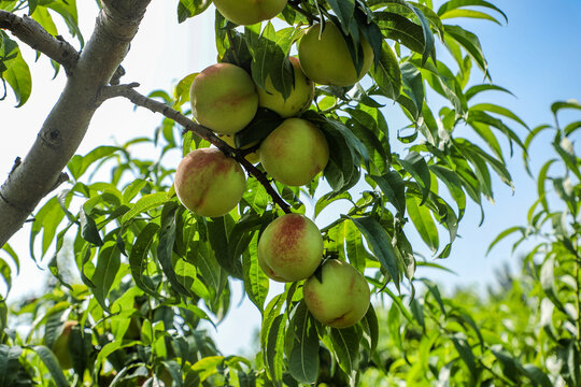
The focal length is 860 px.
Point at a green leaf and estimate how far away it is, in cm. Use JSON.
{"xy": [168, 246], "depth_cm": 78.3}
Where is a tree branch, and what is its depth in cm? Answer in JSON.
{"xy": [197, 130], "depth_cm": 78.5}
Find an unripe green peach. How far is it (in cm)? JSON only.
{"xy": [331, 56], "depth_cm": 73.4}
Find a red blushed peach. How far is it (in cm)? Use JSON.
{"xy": [209, 182], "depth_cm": 76.4}
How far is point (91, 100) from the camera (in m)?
0.798
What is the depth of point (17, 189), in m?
0.801
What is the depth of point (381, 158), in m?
0.813
